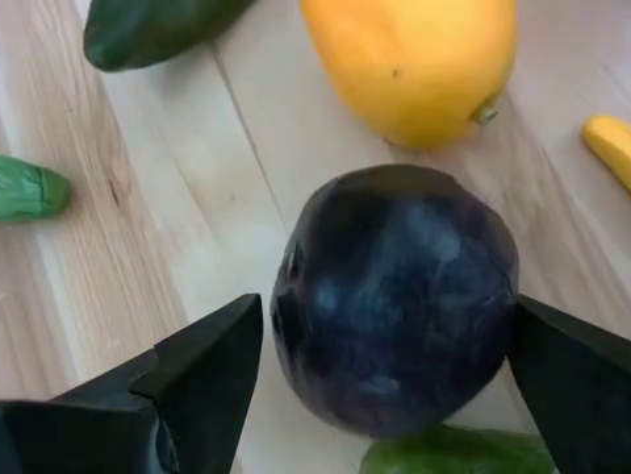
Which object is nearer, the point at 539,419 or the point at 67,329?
the point at 539,419

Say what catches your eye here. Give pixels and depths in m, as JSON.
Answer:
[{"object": "purple round", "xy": [393, 314], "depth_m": 0.081}, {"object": "yellow lemon", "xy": [416, 59], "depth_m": 0.100}, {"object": "cucumber", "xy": [155, 25], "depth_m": 0.144}]

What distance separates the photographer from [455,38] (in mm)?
97

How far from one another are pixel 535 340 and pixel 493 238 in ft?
0.076

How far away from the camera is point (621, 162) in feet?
0.408

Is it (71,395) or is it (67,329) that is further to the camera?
(67,329)

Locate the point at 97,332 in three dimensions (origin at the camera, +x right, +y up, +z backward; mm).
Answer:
(-76, -33, -153)

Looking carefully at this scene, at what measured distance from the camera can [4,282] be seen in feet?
0.536

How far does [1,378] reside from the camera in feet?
0.513

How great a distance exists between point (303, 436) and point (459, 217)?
0.089 meters

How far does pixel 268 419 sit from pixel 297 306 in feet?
0.218

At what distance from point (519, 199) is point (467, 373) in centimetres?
7.3

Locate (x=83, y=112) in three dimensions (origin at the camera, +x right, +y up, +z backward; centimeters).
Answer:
(-9.0, 4.8, -17.1)

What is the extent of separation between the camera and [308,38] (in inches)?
6.30

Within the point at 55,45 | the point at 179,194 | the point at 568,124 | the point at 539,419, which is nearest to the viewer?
the point at 539,419

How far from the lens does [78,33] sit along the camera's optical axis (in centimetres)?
17.8

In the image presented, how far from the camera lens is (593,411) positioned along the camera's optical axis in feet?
0.228

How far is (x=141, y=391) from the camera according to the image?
0.062m
